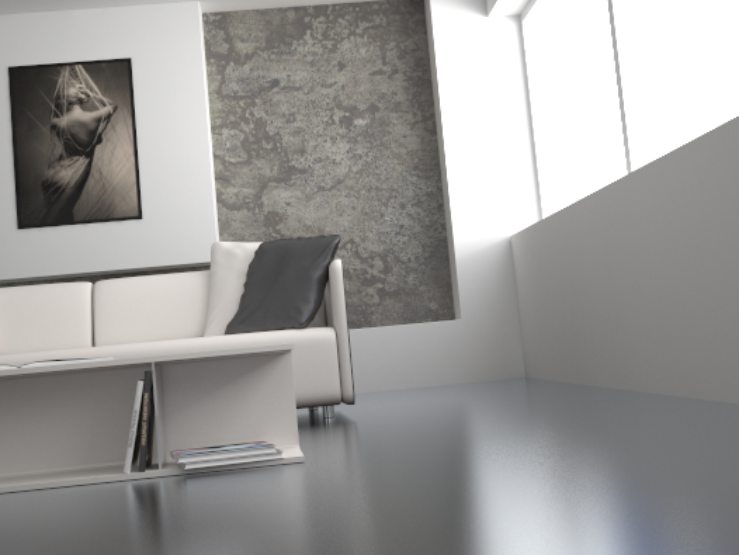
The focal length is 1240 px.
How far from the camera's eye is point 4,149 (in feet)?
24.6

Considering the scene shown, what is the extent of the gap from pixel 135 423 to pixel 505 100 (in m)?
4.89

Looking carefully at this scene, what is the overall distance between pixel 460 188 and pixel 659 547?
6.09 metres

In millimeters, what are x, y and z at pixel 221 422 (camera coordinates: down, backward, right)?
(412, -3580, -424)

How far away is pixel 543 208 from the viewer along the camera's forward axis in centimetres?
762

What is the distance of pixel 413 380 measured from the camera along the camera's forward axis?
7572 mm

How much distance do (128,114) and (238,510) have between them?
18.0 feet

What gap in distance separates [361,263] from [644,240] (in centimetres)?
329

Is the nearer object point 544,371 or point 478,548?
point 478,548

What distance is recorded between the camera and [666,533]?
1731 millimetres

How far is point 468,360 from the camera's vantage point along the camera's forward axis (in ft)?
24.9

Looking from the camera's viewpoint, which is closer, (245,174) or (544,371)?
(544,371)

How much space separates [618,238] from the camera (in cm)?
515

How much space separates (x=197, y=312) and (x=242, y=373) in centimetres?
216

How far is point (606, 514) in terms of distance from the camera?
6.38ft

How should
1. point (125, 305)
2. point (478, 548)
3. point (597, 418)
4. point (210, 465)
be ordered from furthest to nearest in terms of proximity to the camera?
1. point (125, 305)
2. point (597, 418)
3. point (210, 465)
4. point (478, 548)

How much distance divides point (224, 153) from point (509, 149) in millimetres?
1809

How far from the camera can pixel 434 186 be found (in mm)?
7932

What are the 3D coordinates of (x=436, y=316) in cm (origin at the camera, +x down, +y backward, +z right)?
(25, -788, 42)

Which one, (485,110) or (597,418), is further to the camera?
(485,110)

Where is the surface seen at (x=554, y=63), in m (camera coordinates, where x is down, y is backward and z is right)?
(-1.35, -7.74, 1.17)

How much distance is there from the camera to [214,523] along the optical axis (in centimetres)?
228

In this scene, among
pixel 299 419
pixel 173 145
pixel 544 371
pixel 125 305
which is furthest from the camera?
pixel 173 145
